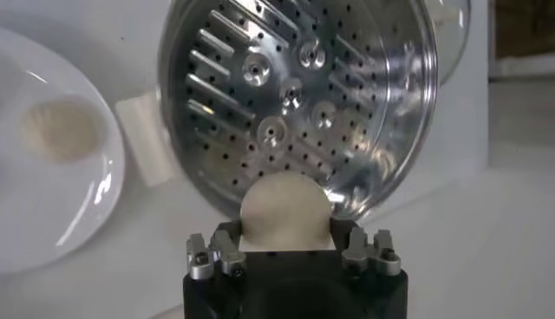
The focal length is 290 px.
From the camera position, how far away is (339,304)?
126 millimetres

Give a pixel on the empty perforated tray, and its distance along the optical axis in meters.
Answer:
(286, 95), 0.346 meters

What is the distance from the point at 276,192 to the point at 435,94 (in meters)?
0.229

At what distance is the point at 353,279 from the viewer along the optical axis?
0.477 feet

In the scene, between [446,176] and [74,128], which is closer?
[74,128]

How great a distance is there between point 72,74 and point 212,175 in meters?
0.235

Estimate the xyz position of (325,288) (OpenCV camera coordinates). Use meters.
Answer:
(0.022, 0.059, 0.135)

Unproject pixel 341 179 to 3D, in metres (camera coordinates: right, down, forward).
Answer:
(0.084, 0.020, 0.391)

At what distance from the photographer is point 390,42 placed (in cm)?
35.9

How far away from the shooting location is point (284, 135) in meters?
0.356

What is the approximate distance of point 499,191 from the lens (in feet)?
2.076

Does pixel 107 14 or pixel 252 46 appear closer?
pixel 252 46

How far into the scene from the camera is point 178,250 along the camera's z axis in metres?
0.493

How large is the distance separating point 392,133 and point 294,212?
0.216 meters

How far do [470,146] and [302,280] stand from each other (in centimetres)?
72.1

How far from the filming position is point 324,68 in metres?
0.357

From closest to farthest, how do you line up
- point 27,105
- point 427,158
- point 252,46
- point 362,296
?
point 362,296, point 252,46, point 27,105, point 427,158

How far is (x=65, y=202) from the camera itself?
16.12 inches
